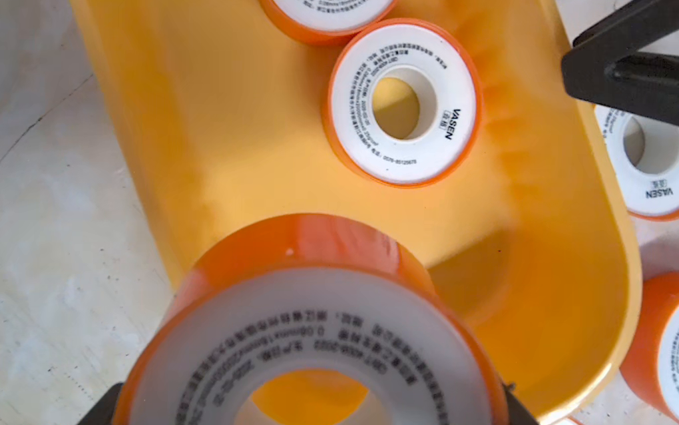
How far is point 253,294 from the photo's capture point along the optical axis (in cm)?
6.7

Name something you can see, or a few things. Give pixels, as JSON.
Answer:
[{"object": "orange-white tape roll", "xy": [309, 395]}]

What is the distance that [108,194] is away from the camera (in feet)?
0.66

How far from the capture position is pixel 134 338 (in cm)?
21.1

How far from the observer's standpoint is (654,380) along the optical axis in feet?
0.77

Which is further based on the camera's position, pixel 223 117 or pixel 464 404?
pixel 223 117

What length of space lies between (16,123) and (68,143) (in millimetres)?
25

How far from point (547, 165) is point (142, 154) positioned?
164mm

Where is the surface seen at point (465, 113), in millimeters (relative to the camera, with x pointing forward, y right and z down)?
(201, 55, -42)

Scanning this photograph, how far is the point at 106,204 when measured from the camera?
0.20 m

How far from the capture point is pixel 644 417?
26.1 centimetres

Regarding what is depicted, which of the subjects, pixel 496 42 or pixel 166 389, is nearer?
pixel 166 389

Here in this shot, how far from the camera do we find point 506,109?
206 mm

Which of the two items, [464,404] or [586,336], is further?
[586,336]

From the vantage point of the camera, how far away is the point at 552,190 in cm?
20.2

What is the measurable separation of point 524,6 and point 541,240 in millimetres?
99

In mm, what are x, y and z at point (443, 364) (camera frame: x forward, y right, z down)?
(75, 16, 22)
